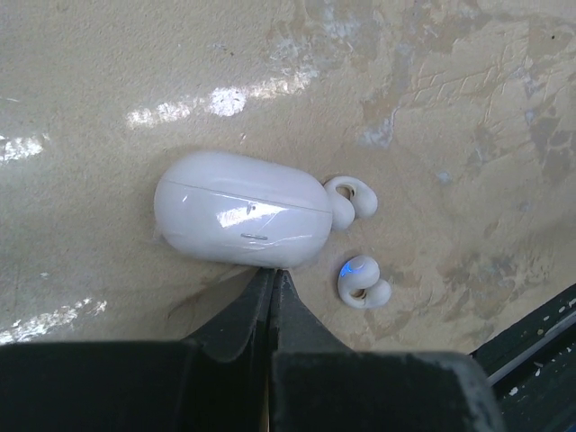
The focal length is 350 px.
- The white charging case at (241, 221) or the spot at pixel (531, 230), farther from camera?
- The spot at pixel (531, 230).
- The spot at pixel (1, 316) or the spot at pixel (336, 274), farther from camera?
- The spot at pixel (336, 274).
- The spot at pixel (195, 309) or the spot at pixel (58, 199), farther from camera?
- The spot at pixel (195, 309).
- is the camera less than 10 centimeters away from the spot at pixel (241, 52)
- No.
